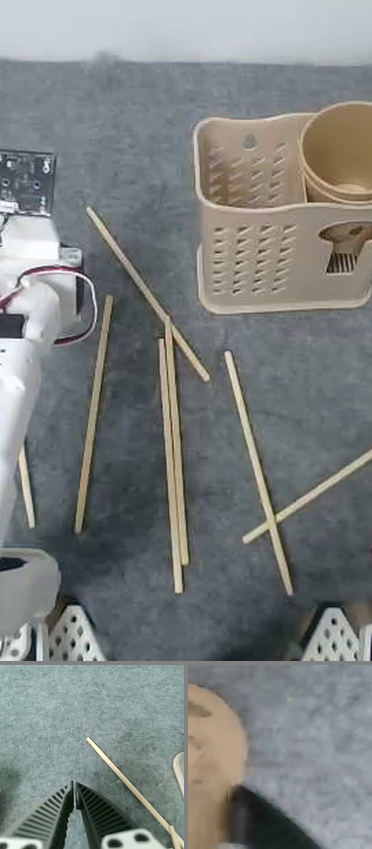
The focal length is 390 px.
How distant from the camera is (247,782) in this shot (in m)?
0.175

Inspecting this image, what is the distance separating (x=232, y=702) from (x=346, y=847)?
3.66 inches

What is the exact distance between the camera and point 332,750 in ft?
0.545

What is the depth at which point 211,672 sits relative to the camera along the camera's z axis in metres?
0.144

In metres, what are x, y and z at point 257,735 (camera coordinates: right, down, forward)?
(-0.009, -0.009, 0.160)

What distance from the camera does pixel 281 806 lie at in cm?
18.4

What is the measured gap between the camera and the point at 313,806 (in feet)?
0.600

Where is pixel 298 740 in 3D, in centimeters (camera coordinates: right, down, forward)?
(0.7, -0.7, 16.2)

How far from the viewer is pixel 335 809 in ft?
0.606

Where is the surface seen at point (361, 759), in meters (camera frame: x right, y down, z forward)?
(0.033, 0.001, 0.171)

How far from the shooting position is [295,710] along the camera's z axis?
0.508 ft

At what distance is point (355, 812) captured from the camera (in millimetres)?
186

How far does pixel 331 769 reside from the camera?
17.2cm
